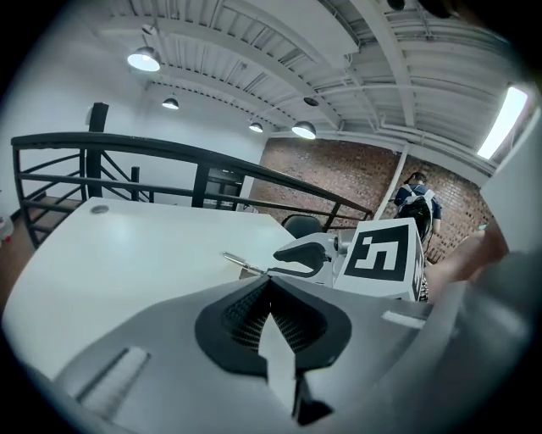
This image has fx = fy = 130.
d(pixel column 201, row 115, pixel column 165, row 242) (centimeters): 589
camera range to pixel column 336, row 137 (centimeters): 296
which nearer pixel column 189, row 168 or pixel column 165, row 242: pixel column 165, row 242
which farther pixel column 201, row 115 or pixel column 194, row 235: pixel column 201, row 115
direct distance pixel column 182, row 187–pixel column 189, row 168 (centimeters): 92
range to pixel column 343, row 206 (centimeters): 285
range to pixel column 182, row 187 (centimeters): 490
